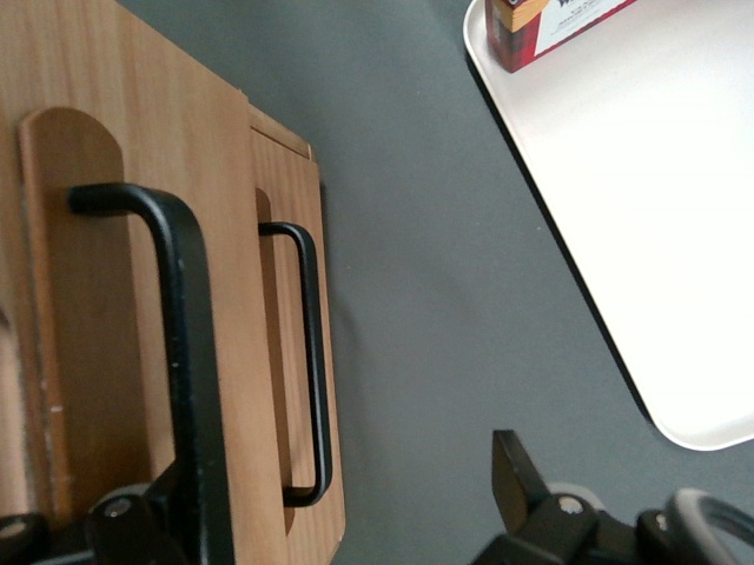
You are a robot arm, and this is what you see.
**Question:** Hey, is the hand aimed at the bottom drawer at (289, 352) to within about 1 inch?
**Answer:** no

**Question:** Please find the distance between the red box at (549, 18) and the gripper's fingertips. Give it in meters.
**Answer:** 0.283

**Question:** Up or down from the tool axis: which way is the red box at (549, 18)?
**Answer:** up

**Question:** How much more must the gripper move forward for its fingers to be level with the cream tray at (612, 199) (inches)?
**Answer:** 7.8

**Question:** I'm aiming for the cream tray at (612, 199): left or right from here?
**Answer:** right

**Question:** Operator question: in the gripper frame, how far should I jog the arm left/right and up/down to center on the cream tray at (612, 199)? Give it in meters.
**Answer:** right by 0.180 and up by 0.092

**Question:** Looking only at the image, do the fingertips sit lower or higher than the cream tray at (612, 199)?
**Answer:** lower

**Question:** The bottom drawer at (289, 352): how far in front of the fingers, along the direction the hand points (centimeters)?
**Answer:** 13.9

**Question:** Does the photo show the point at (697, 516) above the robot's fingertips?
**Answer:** no

